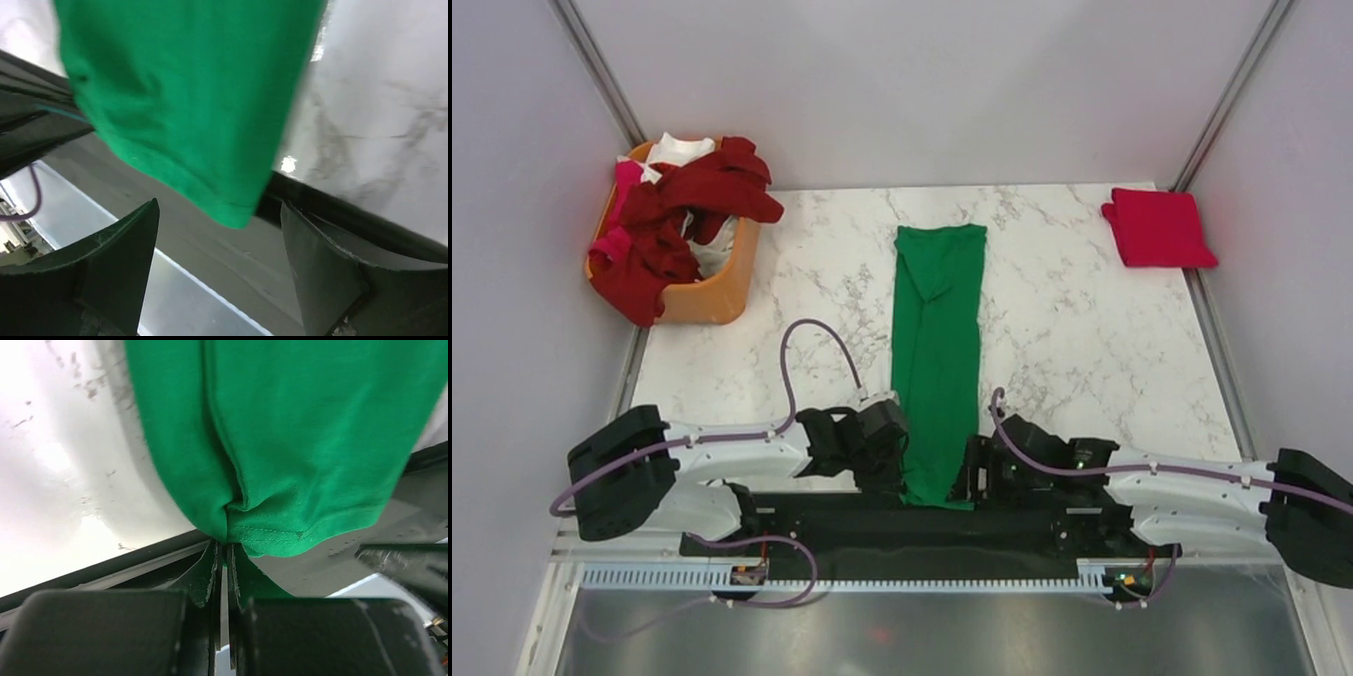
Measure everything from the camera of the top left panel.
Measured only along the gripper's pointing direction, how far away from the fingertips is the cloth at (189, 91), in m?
0.032 m ahead.
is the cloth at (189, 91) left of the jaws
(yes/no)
Yes.
